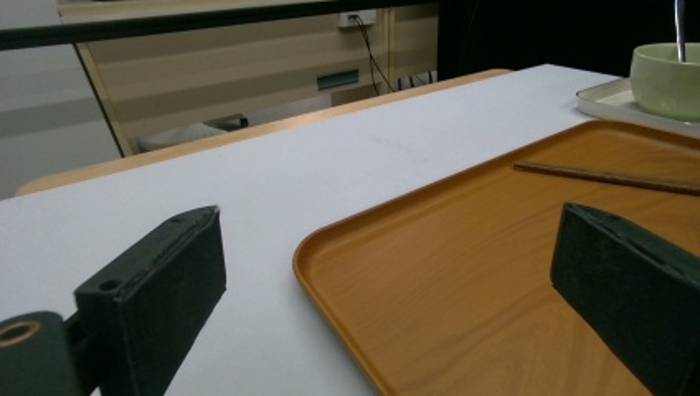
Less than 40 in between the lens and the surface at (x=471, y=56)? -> No
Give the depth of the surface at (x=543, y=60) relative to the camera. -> Roughly 47 in.
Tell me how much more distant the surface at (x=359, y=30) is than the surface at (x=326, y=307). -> 51 in, approximately.
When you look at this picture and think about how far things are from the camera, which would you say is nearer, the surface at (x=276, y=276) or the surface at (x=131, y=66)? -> The nearer one is the surface at (x=276, y=276).
